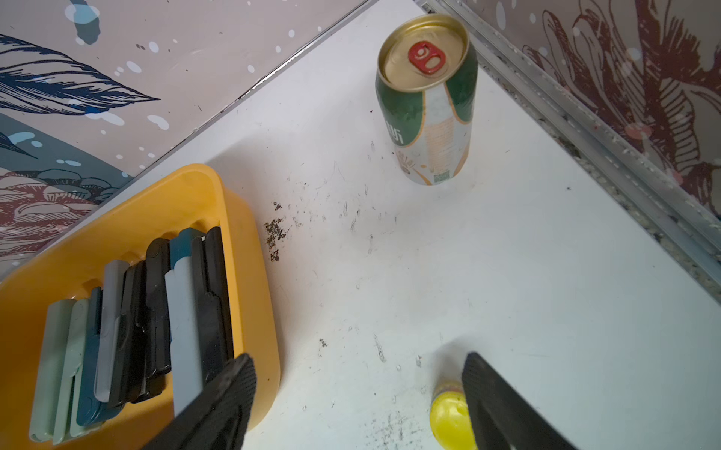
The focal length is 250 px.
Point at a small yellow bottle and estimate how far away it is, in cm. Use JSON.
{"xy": [449, 417], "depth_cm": 16.4}
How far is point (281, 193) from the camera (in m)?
0.304
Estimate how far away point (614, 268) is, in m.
0.186
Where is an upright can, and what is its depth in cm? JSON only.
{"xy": [427, 102], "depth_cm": 15.0}
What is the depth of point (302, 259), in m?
0.269
